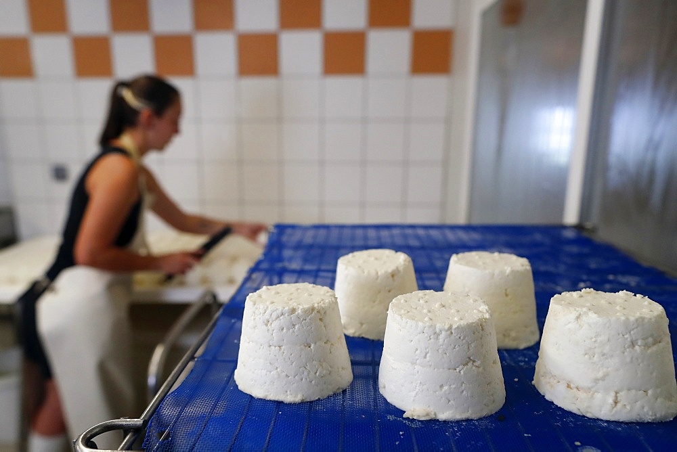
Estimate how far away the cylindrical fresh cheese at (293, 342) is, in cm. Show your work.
Edges: (293, 283), (293, 403)
Physical span ≈ 14.7 cm
Apparent span = 403 − 283 = 120 px
Focal length ≈ 470 px
Depth = focal length × physical span / apparent span = 470 × 14.7 / 120 = 57.6 cm
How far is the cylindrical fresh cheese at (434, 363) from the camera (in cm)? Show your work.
Edges: (442, 291), (442, 420)
Physical span ≈ 15.0 cm
Apparent span = 420 − 291 = 129 px
Depth = focal length × physical span / apparent span = 470 × 15.0 / 129 = 54.7 cm
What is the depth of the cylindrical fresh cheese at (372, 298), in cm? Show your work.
Edges: (376, 248), (376, 340)
Physical span ≈ 14.4 cm
Apparent span = 340 − 248 = 92 px
Depth = focal length × physical span / apparent span = 470 × 14.4 / 92 = 73.6 cm
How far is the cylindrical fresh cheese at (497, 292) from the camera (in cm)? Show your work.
Edges: (498, 252), (499, 348)
Physical span ≈ 14.6 cm
Apparent span = √((499 − 498)² + (348 − 252)²) = 96 px
Depth = focal length × physical span / apparent span = 470 × 14.6 / 96 = 71.5 cm
